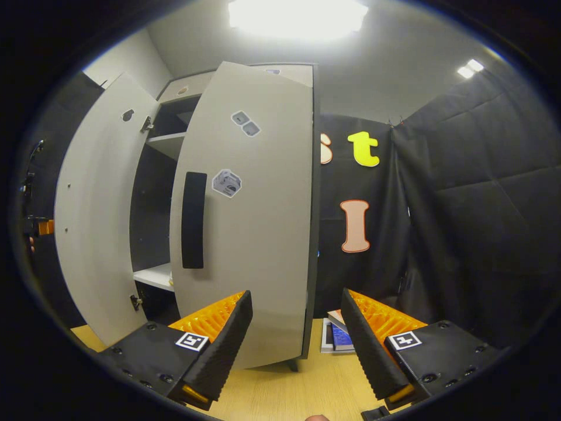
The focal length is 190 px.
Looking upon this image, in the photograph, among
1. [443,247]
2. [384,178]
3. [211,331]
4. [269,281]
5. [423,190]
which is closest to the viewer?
[211,331]

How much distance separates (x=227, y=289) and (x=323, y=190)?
2.619 ft

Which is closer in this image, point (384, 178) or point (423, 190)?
point (423, 190)

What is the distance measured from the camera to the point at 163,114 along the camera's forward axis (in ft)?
1.472

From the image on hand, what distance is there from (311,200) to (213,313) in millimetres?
280

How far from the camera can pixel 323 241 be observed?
93.0 cm

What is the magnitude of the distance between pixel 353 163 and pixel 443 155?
529mm

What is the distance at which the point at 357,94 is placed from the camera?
1.041 metres

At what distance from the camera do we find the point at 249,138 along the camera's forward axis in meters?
0.341

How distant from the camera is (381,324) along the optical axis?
80 millimetres

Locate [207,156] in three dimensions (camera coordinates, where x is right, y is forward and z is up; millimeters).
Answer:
(-142, 324, 116)

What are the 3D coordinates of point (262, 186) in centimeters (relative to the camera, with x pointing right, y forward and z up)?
(-3.4, 33.6, 4.9)

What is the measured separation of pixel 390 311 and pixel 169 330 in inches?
5.35

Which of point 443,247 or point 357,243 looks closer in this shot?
point 443,247

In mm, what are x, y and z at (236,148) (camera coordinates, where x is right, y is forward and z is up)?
(-86, 336, 135)

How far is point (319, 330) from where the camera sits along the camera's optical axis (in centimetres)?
67.2

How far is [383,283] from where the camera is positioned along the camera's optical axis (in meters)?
0.867

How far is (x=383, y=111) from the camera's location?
1.020 m

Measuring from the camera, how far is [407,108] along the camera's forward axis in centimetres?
95.6

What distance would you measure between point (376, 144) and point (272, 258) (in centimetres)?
109.5

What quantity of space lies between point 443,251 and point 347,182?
660 mm

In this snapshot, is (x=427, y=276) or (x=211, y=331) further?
(x=427, y=276)

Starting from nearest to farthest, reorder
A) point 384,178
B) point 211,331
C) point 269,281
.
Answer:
1. point 211,331
2. point 269,281
3. point 384,178
